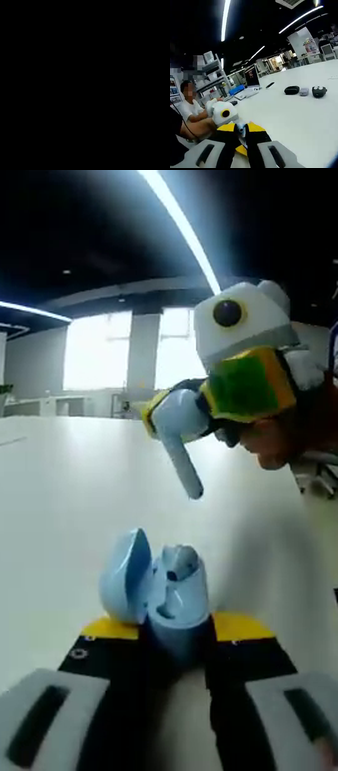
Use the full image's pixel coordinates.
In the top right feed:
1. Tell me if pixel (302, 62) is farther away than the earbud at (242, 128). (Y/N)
Y.
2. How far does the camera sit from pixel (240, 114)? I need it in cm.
38.0 centimeters.
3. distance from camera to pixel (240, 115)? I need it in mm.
362 millimeters.
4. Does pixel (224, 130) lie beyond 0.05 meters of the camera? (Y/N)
Y.
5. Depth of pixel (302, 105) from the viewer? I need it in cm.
22.6 centimeters.
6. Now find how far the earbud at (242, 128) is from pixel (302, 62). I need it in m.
4.167 meters.
